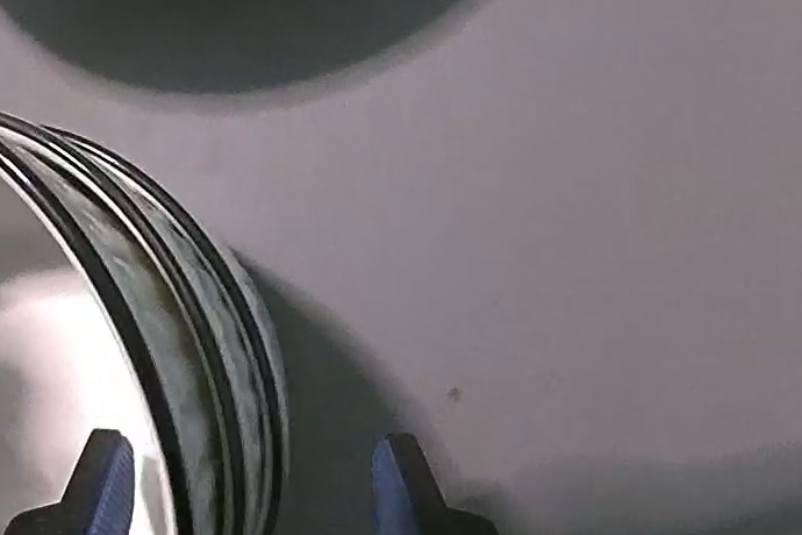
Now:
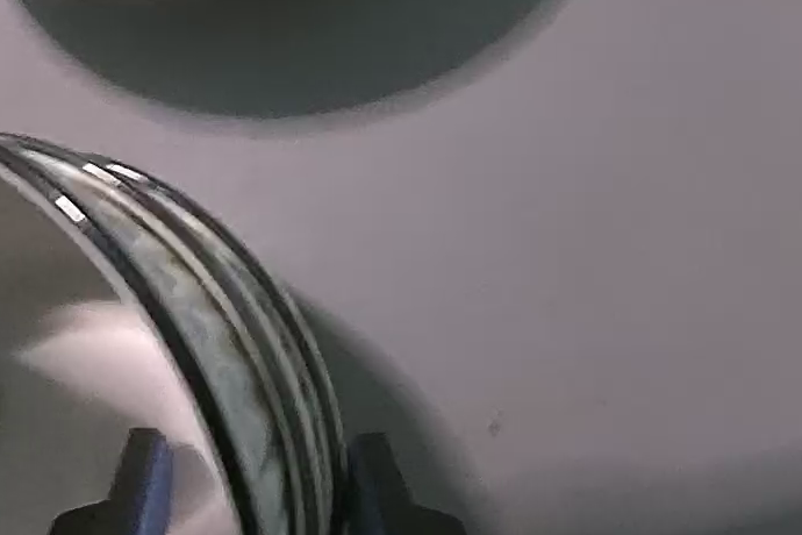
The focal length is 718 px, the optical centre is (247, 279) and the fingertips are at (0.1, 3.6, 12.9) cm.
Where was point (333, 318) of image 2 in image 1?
[287, 285]
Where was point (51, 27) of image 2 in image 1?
[15, 14]
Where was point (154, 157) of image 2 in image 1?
[113, 136]
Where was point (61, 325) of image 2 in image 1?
[10, 300]
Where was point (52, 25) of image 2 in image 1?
[16, 11]
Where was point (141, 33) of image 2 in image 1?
[100, 16]
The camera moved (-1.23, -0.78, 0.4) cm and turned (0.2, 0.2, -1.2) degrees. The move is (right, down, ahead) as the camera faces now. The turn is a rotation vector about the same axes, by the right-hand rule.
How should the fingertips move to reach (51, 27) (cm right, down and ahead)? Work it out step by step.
Same point in image 1: (15, 14)
Lens distortion: too large to triangulate
Estimated depth ~ 21.5 cm
Right of the camera ~ -6.3 cm
Down from the camera ~ -8.1 cm
Offset = (right, down, depth) - fingertips = (-6.3, -8.1, 21.5) - (0.1, 3.6, 12.9) = (-6.4, -11.7, 8.6) cm
Would closing now pinch that exact spot? no
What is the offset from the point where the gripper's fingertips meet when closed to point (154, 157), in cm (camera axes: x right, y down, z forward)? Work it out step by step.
Same point in image 1: (113, 136)
Lens distortion: small
With the camera's turn undone = (113, 136) rotated by (-0.2, -0.2, 1.2) degrees = (113, 136)
Parallax in x = 113 - 154 = -41 px
Pixels from centre = 113 - 247 = -134 px
Depth = (focal length * move right - pixels from centre * move ahead) / parallax = (718 * (-1.23) - (-134) * 0.4) / (-41) = (-883.14 - (-53.6)) / (-41) = -829.54 / (-41) = 20.2 cm
Right of the camera = (x - centre x) * depth / focal length = (154 - 247) * 20.2 / 718 = -2.6 cm
Down from the camera = (y - centre y) * depth / focal length = (157 - 279) * 20.2 / 718 = -3.4 cm
Offset = (right, down, depth) - fingertips = (-2.6, -3.4, 20.2) - (0.1, 3.6, 12.9) = (-2.7, -7.0, 7.3) cm
Would closing now pinch that exact spot? no
